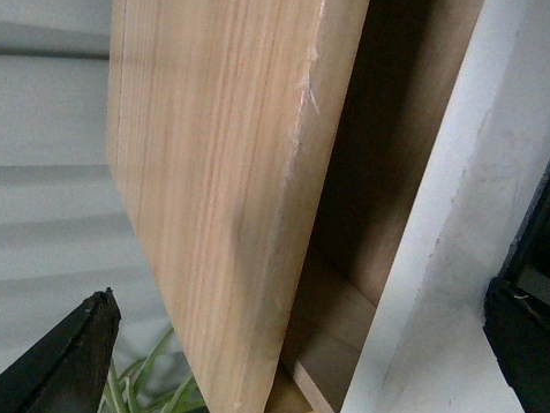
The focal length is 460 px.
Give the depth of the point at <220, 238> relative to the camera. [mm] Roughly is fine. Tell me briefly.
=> Maybe 156 mm.
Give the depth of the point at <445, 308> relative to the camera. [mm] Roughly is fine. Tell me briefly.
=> Maybe 97 mm.
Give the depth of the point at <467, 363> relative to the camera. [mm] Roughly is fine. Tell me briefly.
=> Maybe 110 mm.
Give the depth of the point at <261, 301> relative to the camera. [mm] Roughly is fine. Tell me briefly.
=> Maybe 131 mm.
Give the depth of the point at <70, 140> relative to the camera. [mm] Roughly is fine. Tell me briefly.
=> Maybe 405 mm.
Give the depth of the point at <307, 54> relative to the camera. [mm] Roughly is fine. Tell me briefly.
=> Maybe 104 mm.
